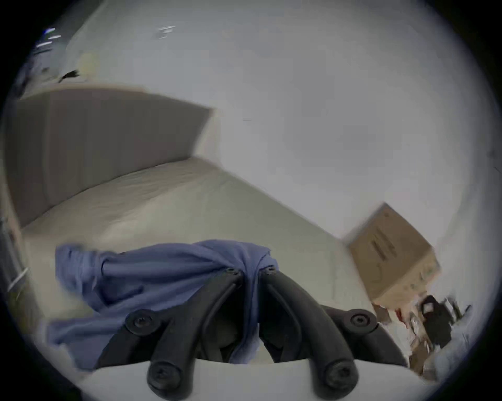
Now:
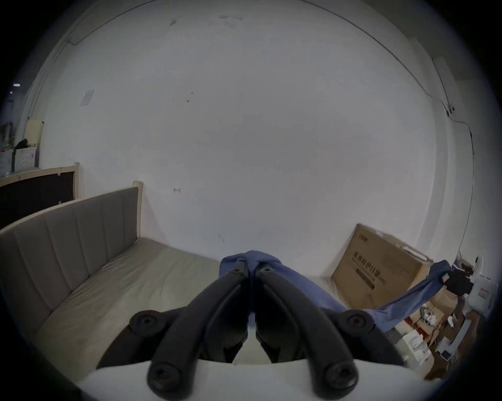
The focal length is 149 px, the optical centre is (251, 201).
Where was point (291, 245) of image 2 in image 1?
[327, 197]
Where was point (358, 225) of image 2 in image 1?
[384, 203]
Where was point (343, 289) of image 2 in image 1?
[357, 257]
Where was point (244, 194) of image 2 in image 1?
[302, 139]
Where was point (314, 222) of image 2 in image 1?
[351, 184]
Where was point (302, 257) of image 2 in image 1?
[332, 213]
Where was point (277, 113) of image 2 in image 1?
[342, 86]
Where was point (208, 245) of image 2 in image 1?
[257, 175]
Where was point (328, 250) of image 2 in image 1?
[354, 215]
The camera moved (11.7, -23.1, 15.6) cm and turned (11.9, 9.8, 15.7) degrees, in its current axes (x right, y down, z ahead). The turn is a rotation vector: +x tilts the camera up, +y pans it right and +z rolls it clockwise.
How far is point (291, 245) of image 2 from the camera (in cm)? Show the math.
In image 1: (327, 197)
Lens distortion: too large to triangulate
Depth by eye ≈ 92.8 cm
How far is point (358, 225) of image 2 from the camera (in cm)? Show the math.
In image 1: (384, 203)
Lens distortion: too large to triangulate
Depth by eye ≈ 92.6 cm
